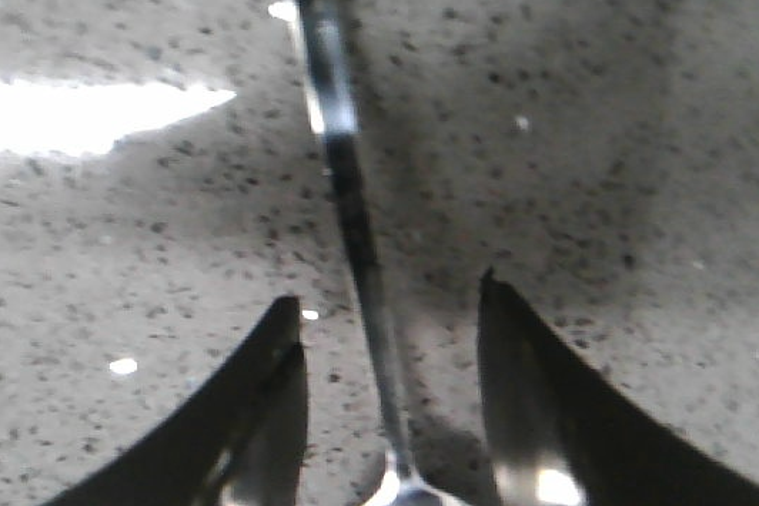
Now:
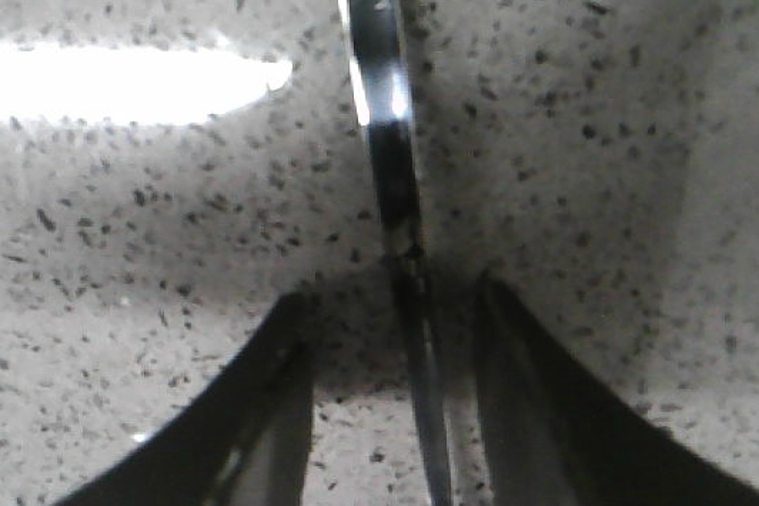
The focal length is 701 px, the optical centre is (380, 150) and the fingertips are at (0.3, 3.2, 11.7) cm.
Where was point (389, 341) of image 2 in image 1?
[338, 270]
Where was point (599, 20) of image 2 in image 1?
out of view
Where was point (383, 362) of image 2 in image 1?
[333, 289]
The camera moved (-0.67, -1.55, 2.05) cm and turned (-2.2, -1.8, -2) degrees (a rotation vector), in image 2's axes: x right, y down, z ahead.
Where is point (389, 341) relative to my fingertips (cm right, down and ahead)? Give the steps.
Match in image 1: (338, 270)
Lens distortion: small
Corrected for the turn = (338, 270) rotated by (2.2, 1.8, 2) degrees = (357, 241)
Parallax in y = 241 - 341 = -100 px
Pixels from centre = 241 - 150 = 91 px
Depth = (focal length × move down - pixels from centre × move ahead) / parallax = (701 × (-1.55) - 91 × 2.05) / (-100) = (-1086.55 - 186.55) / (-100) = -1273.1 / (-100) = 12.7 cm
Right of the camera = (x - centre x) × depth / focal length = (389 - 380) × 12.7 / 701 = 0.2 cm
Down from the camera = (y - centre y) × depth / focal length = (341 - 150) × 12.7 / 701 = 3.5 cm
From the fingertips = (right, down, depth) - fingertips = (0.2, 3.5, 12.7) - (0.3, 3.2, 11.7) = (-0.1, 0.3, 1.0) cm
If I closed now, would that point be between the fingertips? maybe
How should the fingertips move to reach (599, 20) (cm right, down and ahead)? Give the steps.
Match in image 1: out of view, so can't triangulate
Estimated depth ≈ 10.6 cm
Right of the camera = (x - centre x) × depth / focal length = (599 - 380) × 10.6 / 701 = 3.3 cm
Down from the camera = (y - centre y) × depth / focal length = (20 - 150) × 10.6 / 701 = -2.0 cm
From the fingertips = (right, down, depth) - fingertips = (3.3, -2.0, 10.6) - (0.3, 3.2, 11.7) = (3.0, -5.2, -1.1) cm
If I closed now, would that point be between the fingertips? no
